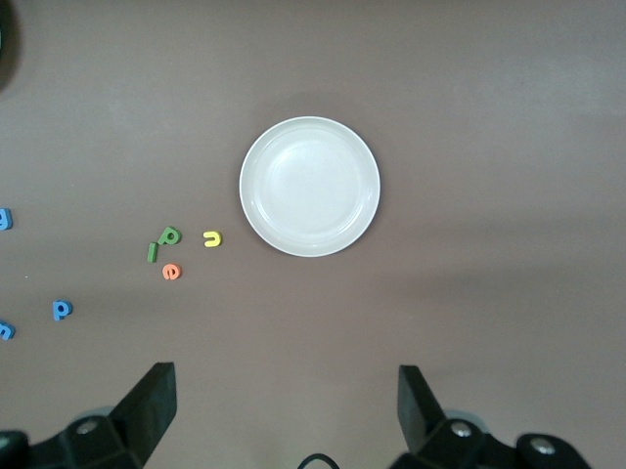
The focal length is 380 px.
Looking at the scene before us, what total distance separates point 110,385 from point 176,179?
14.84 inches

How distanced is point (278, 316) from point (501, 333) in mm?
355

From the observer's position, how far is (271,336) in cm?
61.0

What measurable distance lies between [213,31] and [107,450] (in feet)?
1.791

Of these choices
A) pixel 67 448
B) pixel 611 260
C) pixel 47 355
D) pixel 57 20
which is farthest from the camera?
pixel 47 355

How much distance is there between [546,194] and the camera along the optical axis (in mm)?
550

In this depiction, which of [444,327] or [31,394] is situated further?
[31,394]

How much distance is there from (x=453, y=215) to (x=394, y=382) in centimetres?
28.8

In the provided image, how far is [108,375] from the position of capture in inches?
25.04

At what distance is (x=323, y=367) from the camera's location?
61.9 cm

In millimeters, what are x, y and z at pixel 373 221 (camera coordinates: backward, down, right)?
(-566, -22, 86)

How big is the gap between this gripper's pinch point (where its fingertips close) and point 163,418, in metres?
0.052

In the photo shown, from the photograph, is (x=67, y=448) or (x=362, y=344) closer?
(x=67, y=448)

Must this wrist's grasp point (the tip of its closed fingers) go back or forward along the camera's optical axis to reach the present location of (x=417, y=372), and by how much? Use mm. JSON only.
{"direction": "back", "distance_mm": 27}

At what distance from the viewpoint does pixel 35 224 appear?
58.3 centimetres

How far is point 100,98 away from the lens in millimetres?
540

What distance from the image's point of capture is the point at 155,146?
0.552 m

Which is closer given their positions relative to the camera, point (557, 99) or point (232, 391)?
point (557, 99)

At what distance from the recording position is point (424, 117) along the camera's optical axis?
0.533 metres

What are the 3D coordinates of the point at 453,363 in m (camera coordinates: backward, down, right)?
(-0.610, 0.207, 0.223)

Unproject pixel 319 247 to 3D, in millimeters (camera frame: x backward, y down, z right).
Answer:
(-561, 17, 6)

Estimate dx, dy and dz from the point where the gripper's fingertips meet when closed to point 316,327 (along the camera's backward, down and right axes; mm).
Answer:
(-441, 87, 12)

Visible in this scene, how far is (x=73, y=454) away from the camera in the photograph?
9.6 centimetres

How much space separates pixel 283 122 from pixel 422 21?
23.2 centimetres

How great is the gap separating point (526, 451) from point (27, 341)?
764 millimetres

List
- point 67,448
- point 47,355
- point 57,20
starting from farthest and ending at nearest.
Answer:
point 47,355
point 57,20
point 67,448

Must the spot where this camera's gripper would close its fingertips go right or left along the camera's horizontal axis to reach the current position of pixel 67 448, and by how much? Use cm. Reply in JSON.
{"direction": "left", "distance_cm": 5.4}
